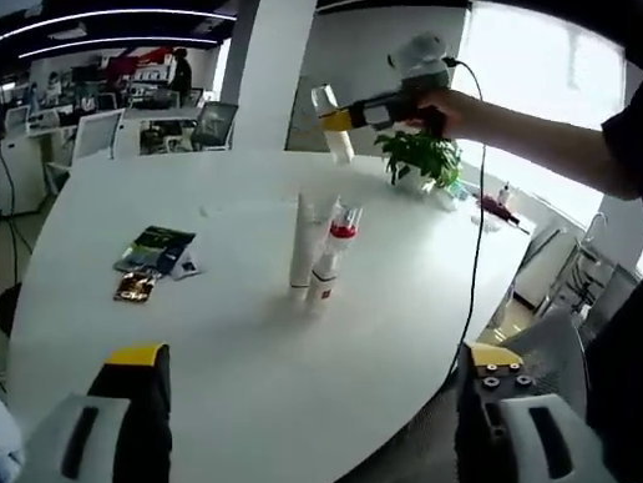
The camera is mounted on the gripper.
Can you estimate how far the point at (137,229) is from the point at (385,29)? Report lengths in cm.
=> approximately 338.9 cm
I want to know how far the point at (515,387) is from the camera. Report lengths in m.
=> approximately 0.065 m
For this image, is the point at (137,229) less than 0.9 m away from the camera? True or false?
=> true
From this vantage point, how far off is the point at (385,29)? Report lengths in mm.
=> approximately 2362 mm
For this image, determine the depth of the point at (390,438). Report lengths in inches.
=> approximately 9.5 in
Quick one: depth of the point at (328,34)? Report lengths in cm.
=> approximately 300.1 cm
